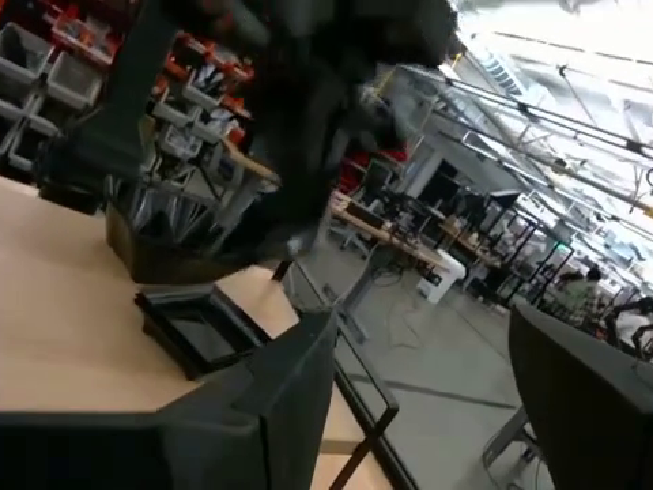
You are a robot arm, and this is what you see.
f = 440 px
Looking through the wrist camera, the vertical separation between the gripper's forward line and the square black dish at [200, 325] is 7.3cm down.
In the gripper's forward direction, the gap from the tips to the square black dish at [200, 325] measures 11.9cm.
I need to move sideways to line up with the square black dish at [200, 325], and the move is 11.0cm left.
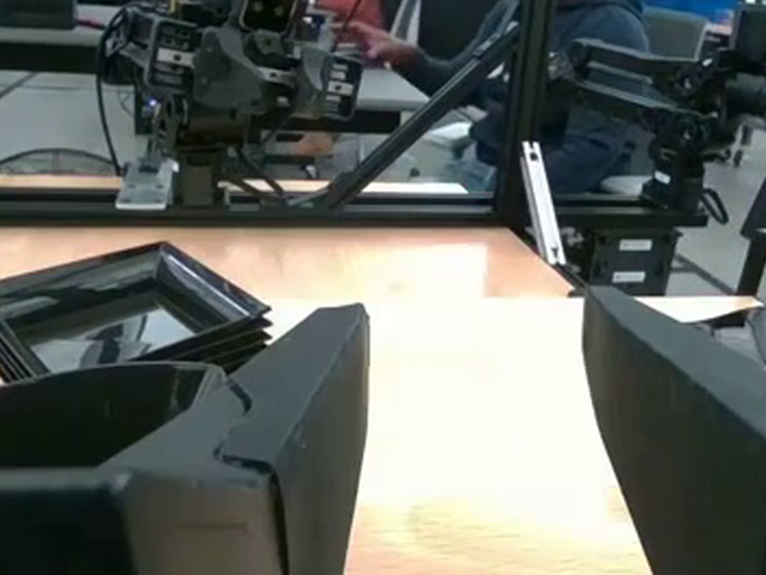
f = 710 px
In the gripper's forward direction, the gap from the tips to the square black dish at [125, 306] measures 9.7cm.
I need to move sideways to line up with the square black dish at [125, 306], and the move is 9.7cm left.
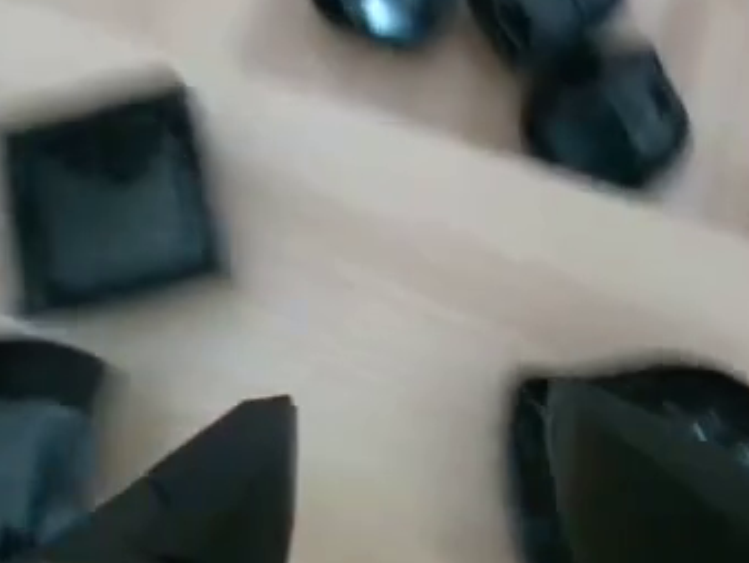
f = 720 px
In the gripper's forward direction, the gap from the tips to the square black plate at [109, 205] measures 11.7cm.
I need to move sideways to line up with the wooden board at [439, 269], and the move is 2.0cm right.
